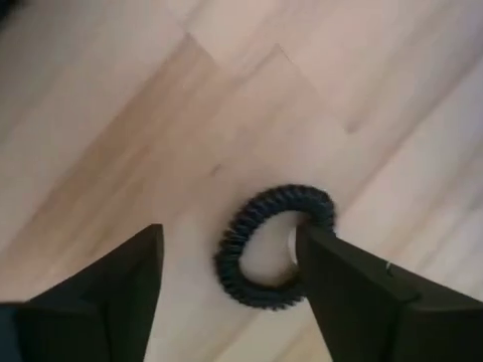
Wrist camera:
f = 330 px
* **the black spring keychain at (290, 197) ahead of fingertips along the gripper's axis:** 7mm
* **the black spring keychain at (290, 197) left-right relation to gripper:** right
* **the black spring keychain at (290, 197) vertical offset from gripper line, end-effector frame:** up 13mm
